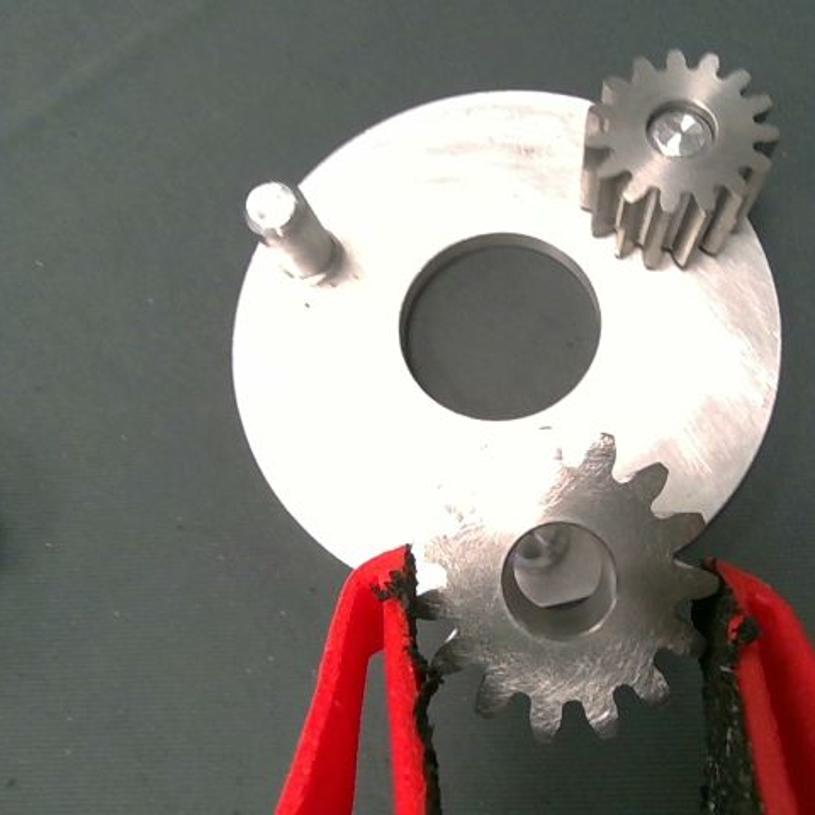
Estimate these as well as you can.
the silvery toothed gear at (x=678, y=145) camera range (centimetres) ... 14
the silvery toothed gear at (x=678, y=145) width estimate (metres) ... 0.04
